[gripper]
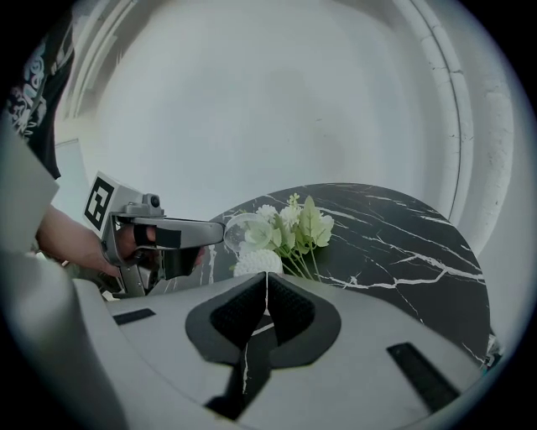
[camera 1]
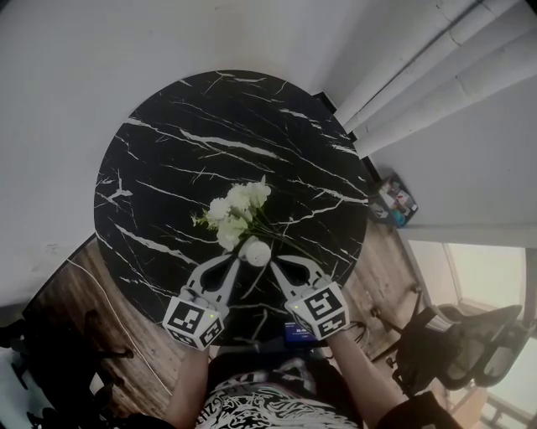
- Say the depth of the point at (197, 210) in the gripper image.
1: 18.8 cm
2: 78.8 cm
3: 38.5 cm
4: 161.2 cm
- 2: 78.8 cm
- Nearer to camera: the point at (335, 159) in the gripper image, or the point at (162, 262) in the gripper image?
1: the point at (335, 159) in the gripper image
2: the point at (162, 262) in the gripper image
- 2: the point at (162, 262) in the gripper image
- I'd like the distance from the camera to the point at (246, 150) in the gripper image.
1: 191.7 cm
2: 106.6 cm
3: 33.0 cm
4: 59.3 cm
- 4: 59.3 cm
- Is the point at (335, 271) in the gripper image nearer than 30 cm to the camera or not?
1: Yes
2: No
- 1: Yes
